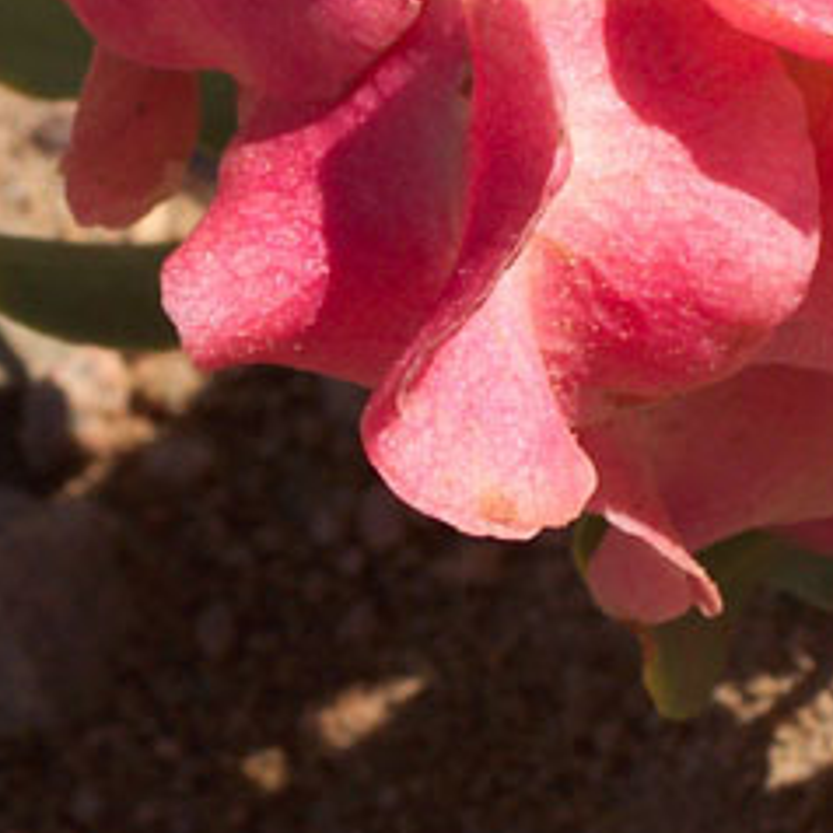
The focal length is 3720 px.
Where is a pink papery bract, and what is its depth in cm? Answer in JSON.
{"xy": [610, 250], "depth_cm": 14.7}
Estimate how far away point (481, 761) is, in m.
0.228
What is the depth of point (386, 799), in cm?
22.9
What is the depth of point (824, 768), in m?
0.217
